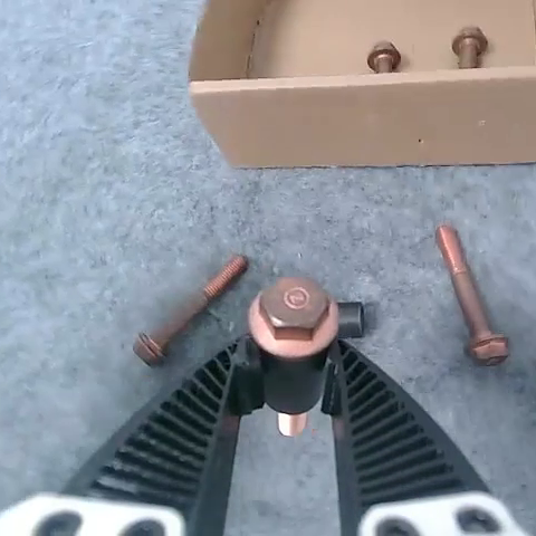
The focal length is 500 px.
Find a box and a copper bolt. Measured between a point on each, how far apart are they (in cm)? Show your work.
Box: at (287, 95), depth ≈ 25.0 cm
Copper bolt: at (488, 346), depth ≈ 22.9 cm
Difference in the image plane ≈ 15.3 cm
Depth difference = 25.0 − 22.9 = 2.1 cm
Total distance = √(difference in the image plane² + depth difference²) = √(15.3² + 2.1²) = 15.4 cm
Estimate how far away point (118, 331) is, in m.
0.282
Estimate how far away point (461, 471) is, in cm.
8.7
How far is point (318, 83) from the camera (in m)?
0.243
